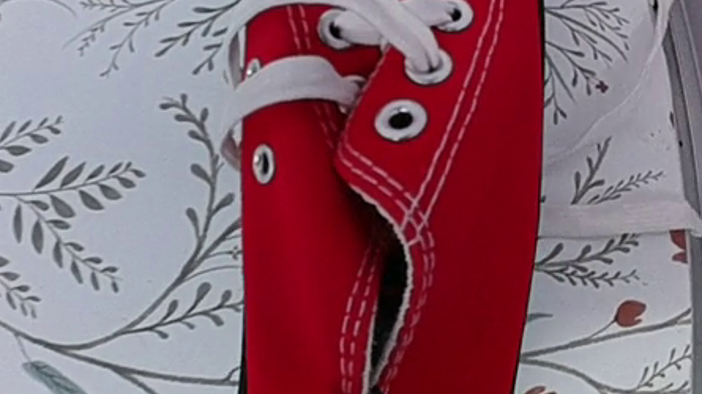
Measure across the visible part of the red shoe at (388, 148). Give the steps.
Physical size ≈ 6.4 cm
Opposite edges: (243, 148), (540, 148)
Size in pixels = 540 - 243 = 297 px
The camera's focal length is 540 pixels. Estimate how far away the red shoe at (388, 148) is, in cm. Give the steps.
Depth = focal length * physical size / size in pixels = 540 * 6.4 / 297 = 11.6 cm
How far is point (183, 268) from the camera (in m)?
0.148
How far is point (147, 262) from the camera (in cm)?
14.8
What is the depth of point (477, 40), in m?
0.110
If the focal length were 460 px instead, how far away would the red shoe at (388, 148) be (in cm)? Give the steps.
Depth = focal length * physical size / size in pixels = 460 * 6.4 / 297 = 9.9 cm
